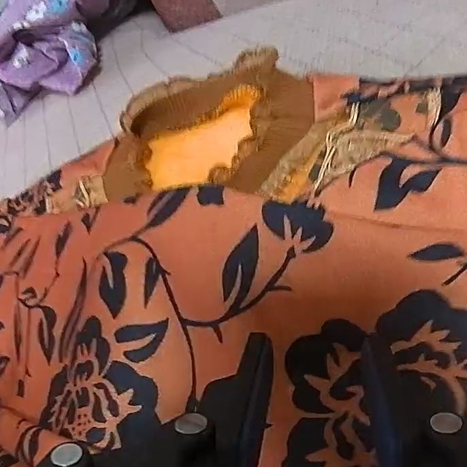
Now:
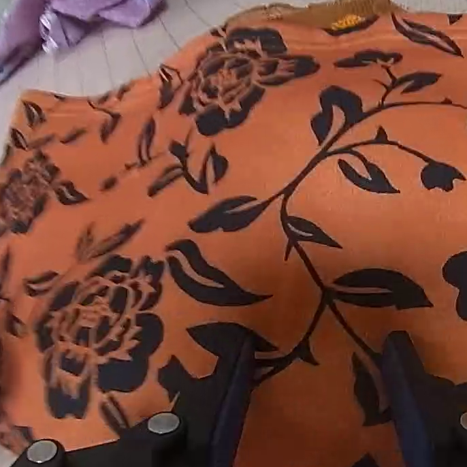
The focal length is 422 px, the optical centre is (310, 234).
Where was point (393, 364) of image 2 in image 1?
on the gripper
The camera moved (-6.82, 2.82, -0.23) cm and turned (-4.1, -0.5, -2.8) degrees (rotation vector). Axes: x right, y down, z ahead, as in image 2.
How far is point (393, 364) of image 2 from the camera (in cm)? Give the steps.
Match in image 1: it moves with the camera, so can't triangulate
Estimated depth ~ 10.4 cm
